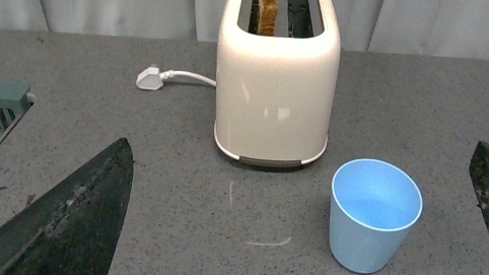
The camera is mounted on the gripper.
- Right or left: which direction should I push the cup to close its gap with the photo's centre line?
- Left.
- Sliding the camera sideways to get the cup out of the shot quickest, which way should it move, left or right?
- Left.
